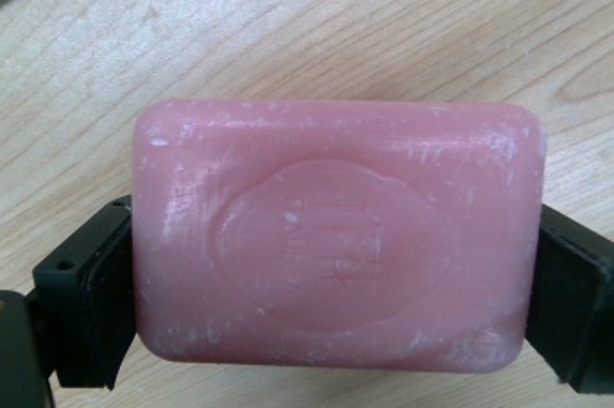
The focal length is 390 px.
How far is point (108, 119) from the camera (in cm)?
10.8
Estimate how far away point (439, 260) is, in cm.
7.0
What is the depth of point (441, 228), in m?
0.07
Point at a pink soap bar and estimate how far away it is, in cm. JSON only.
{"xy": [337, 215], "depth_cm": 6.9}
